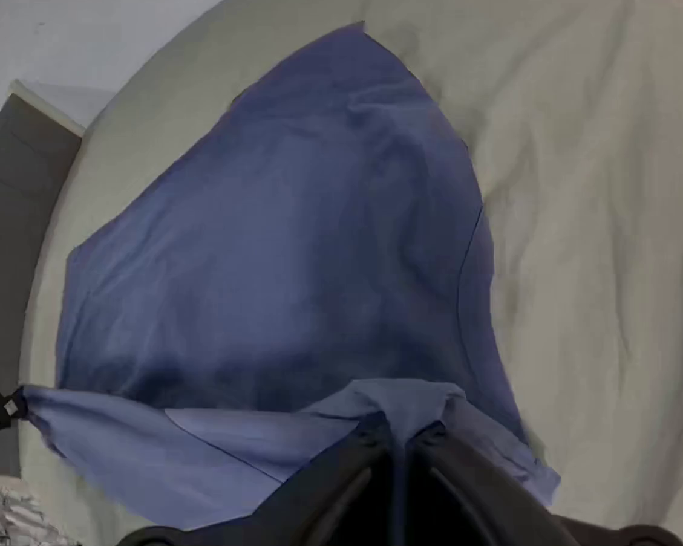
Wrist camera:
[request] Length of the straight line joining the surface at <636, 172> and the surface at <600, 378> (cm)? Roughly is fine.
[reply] about 12 cm
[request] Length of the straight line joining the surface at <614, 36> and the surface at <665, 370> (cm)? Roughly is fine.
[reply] about 26 cm
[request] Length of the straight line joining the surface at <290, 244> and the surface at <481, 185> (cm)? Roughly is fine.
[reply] about 14 cm
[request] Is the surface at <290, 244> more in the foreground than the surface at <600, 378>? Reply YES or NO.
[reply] NO
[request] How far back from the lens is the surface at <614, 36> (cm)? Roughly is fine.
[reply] about 17 cm
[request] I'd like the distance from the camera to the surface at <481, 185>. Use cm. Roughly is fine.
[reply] about 19 cm
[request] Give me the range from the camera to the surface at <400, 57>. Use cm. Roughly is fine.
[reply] about 26 cm
